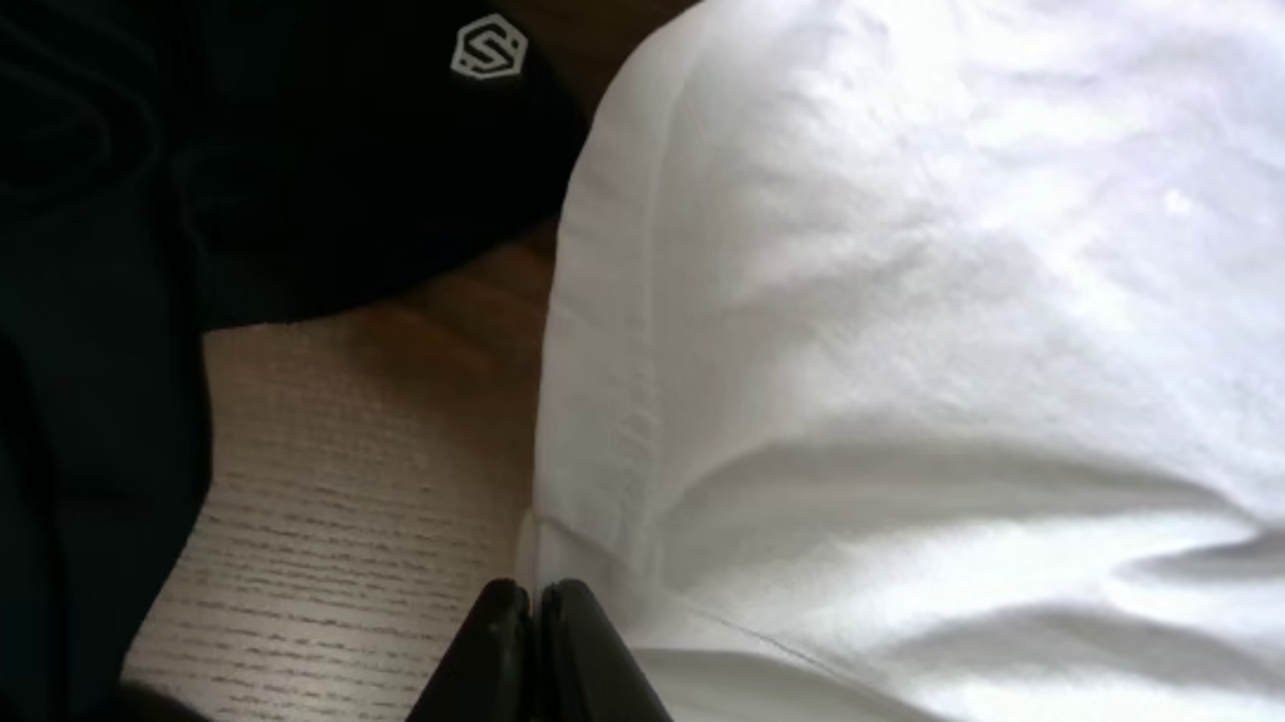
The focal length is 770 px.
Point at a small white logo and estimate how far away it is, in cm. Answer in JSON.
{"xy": [493, 41], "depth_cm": 19.0}
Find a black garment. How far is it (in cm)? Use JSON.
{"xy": [136, 131], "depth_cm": 16.4}
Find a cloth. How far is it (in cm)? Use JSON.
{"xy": [914, 500], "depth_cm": 19.9}
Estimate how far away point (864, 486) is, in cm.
19.7
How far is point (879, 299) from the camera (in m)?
0.198
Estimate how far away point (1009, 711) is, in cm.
20.6
